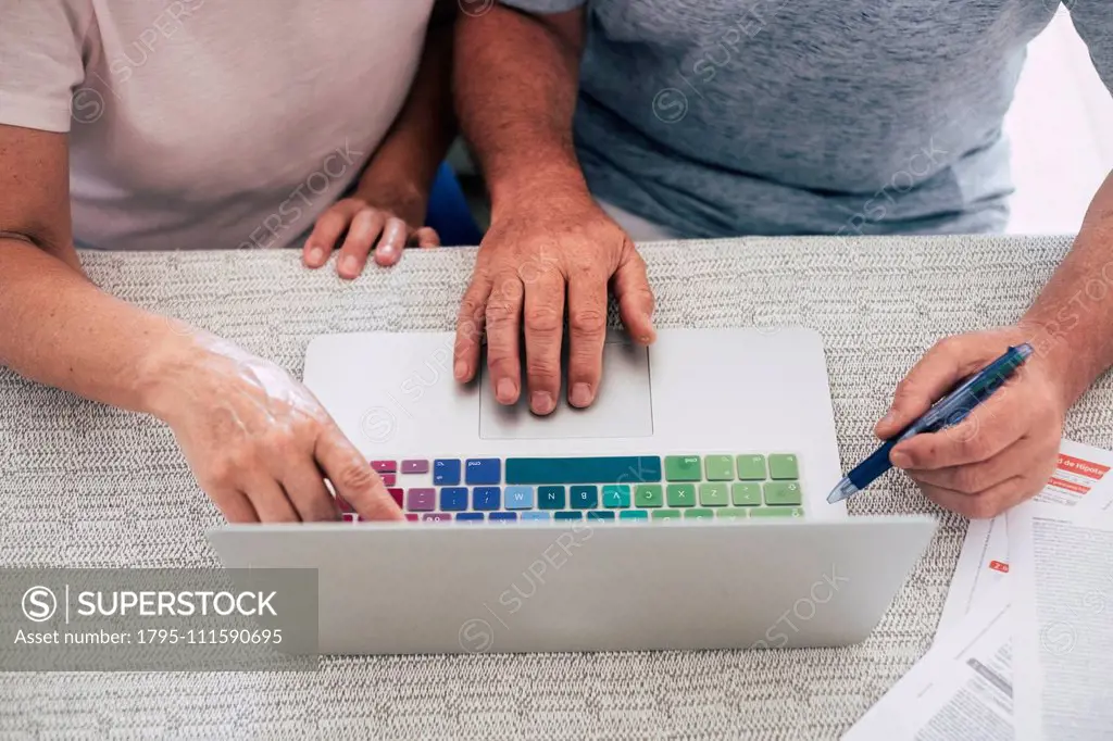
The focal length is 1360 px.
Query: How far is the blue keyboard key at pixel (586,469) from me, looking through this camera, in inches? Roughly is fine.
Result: About 29in from the camera.
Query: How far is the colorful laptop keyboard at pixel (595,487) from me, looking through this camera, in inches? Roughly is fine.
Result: About 29in from the camera.
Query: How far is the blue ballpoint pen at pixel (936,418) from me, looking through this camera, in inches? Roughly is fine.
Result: About 28in from the camera.
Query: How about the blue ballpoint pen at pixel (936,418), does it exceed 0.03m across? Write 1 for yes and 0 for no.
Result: 0
